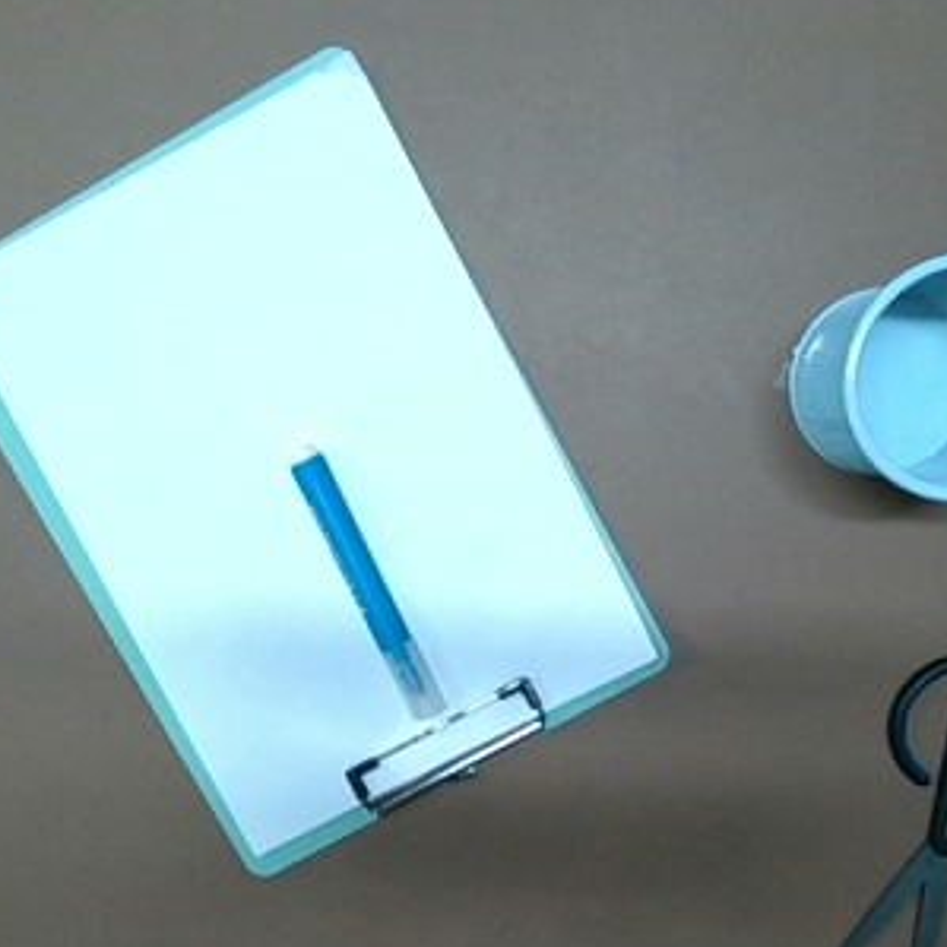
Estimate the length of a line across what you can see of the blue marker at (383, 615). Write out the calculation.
True size ≈ 13.0 cm
Opposite edges: (305, 459), (434, 717)
Size in the image = √((434 - 305)² + (717 - 459)²) = 288 px
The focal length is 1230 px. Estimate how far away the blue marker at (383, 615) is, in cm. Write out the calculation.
Distance = focal length × true size / size in the image = 1230 × 13.0 / 288 = 55.5 cm
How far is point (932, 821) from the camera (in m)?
0.563
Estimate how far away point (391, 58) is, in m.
0.527
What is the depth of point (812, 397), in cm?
50.1
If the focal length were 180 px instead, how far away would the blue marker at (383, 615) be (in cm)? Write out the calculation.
Distance = focal length × true size / size in the image = 180 × 13.0 / 288 = 8.1 cm
